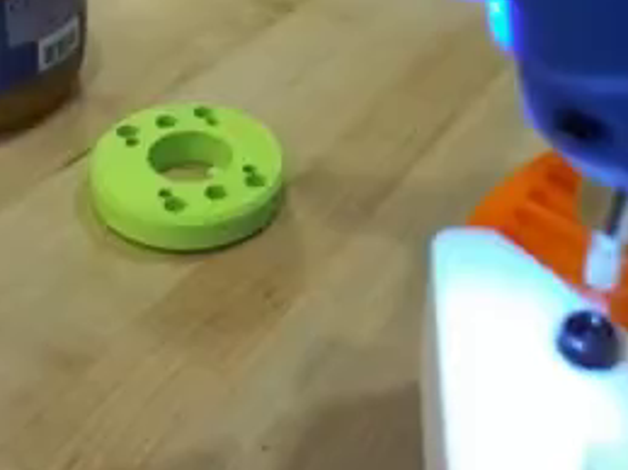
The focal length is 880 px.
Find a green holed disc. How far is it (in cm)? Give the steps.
Location: (185, 158)
Edges: (90, 178), (282, 178)
Size in the image = 282 - 90 = 192 px
Actual size ≈ 8.4 cm
Distance = focal length * actual size / size in the image = 880 * 8.4 / 192 = 38.5 cm
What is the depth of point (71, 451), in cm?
30.4
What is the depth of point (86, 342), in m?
0.340
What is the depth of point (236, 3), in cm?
56.7
